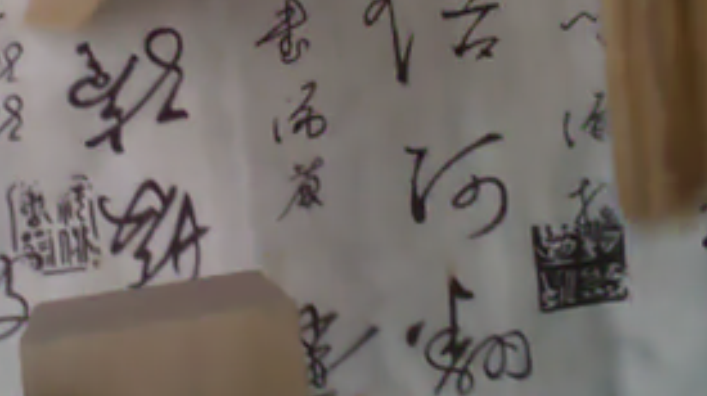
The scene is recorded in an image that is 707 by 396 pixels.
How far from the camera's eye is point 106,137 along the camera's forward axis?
14.68 inches

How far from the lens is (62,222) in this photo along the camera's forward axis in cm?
37.2

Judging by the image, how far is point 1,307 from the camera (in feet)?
1.22

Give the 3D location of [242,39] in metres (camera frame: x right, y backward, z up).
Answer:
(-0.036, -0.379, 0.052)

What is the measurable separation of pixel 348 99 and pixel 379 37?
23 millimetres

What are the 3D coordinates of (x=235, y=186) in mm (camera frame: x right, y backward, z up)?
(-39, -381, 4)

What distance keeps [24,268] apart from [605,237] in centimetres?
19.1

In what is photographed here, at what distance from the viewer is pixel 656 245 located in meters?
0.40

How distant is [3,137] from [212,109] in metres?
0.07

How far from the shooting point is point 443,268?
39.3 centimetres

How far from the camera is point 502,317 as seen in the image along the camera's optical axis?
396mm

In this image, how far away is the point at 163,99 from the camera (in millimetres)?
375

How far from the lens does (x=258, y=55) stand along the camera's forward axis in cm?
38.0

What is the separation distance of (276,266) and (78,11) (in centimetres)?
11.5

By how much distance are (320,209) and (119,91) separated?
77 mm

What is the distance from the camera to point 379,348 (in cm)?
39.1

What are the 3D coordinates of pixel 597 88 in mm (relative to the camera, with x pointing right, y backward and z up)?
(80, -397, 37)
